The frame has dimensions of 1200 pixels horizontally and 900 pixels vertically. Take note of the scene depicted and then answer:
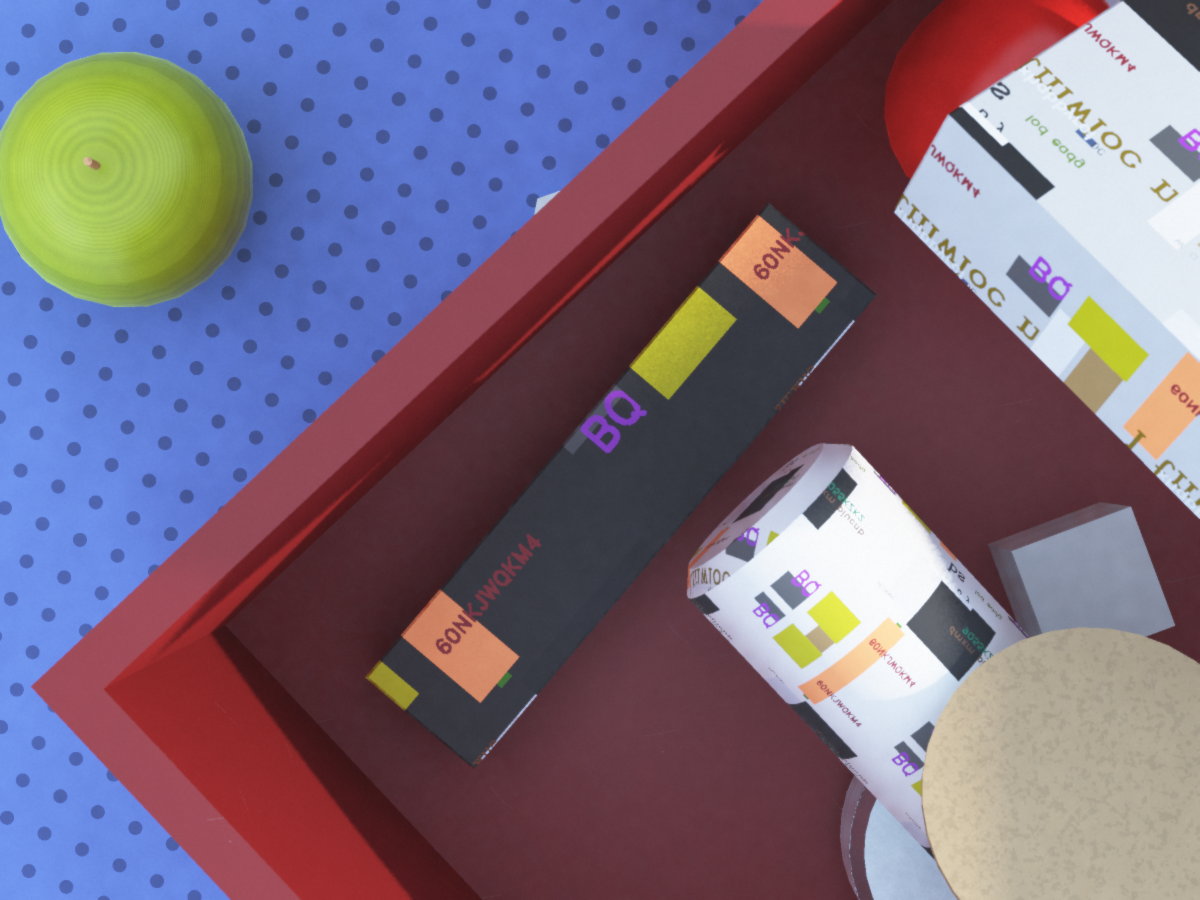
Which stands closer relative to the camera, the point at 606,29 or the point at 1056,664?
the point at 1056,664

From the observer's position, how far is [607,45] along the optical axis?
68.2 centimetres

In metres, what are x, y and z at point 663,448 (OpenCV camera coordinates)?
(0.020, 0.000, 0.642)

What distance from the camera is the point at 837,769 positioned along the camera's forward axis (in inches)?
26.84

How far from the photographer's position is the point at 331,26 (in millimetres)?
682

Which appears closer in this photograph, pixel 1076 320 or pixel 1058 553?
pixel 1076 320

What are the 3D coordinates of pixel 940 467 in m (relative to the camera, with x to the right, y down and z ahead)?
(0.112, 0.006, 0.681)

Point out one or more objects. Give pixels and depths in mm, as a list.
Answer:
- box [621, 485]: 642 mm

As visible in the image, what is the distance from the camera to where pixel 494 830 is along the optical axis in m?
0.682

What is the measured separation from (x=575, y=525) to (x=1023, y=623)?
151mm

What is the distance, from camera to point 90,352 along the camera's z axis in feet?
2.242

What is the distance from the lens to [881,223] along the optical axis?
0.680 meters

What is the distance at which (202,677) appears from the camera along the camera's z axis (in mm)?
604

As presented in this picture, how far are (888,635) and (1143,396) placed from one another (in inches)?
4.59

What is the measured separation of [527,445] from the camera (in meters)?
0.681

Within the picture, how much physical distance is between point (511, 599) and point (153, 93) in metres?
0.188

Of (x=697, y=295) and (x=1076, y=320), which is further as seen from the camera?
(x=697, y=295)

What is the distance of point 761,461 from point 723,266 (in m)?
0.074
